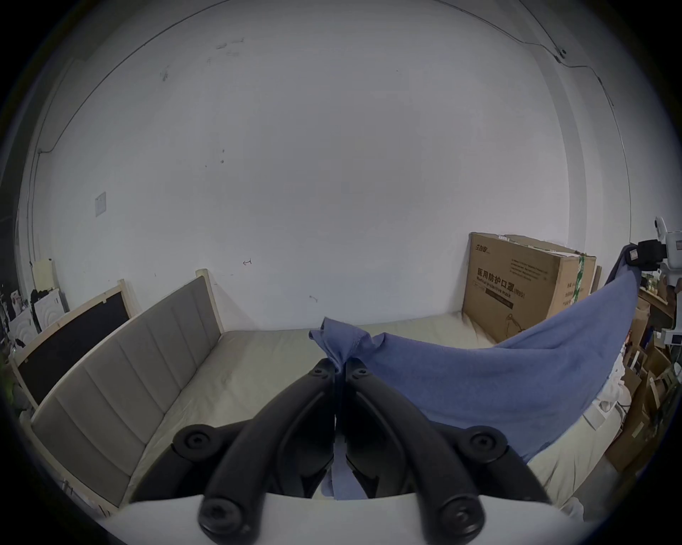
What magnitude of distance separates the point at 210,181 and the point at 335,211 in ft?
2.245

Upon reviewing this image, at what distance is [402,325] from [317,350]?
0.480 meters

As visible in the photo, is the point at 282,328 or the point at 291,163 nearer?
the point at 291,163

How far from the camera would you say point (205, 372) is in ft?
2.307

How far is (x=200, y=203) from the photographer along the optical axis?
86.6cm

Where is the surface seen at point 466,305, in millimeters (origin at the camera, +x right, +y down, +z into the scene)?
(781, 202, 1098)

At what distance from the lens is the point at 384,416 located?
0.059 metres

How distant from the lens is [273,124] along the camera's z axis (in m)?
0.787

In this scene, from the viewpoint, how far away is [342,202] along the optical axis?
0.929m

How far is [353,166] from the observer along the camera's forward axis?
0.882m

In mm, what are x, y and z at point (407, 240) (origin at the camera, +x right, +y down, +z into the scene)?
(345, -171, 1002)

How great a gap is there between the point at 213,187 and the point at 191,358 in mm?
847

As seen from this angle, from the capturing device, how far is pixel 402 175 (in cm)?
90.5

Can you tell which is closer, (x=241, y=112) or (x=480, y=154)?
(x=241, y=112)

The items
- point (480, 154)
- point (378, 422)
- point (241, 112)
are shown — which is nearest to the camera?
point (378, 422)

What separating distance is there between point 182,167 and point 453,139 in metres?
1.511

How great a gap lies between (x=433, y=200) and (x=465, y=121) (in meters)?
0.568

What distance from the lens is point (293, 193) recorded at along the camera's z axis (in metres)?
0.902

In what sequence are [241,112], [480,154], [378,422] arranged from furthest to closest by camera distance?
[480,154] > [241,112] > [378,422]

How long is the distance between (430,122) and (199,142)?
1.248m

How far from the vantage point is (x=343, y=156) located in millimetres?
864

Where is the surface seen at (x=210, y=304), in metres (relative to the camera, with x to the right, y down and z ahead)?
(-0.720, 0.174, 0.958)
